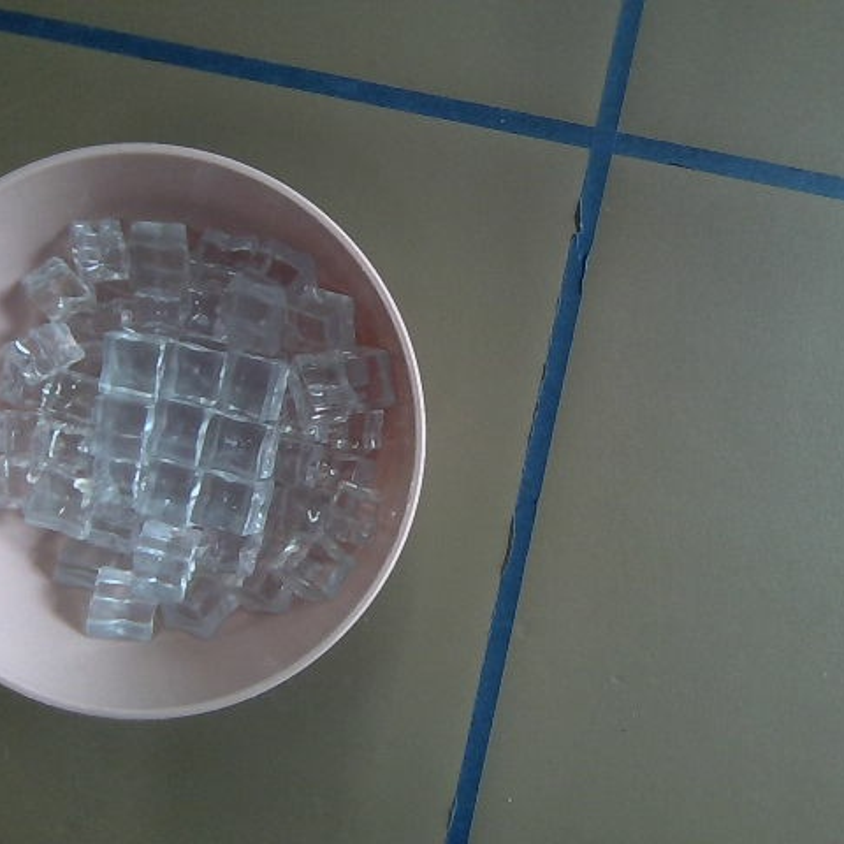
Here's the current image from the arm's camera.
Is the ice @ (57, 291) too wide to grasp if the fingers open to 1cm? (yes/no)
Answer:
Yes
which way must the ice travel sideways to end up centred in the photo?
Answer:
Right
